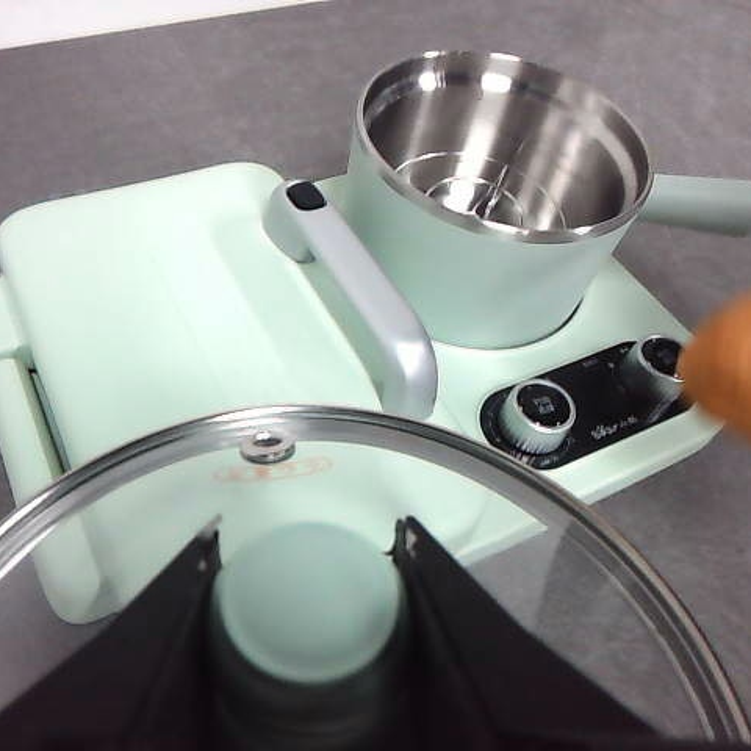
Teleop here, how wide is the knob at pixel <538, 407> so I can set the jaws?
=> I'd put it at 1.3 inches.
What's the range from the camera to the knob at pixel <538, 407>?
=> Approximately 13.9 inches.
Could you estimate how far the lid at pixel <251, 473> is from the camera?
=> It's about 7.2 inches away.
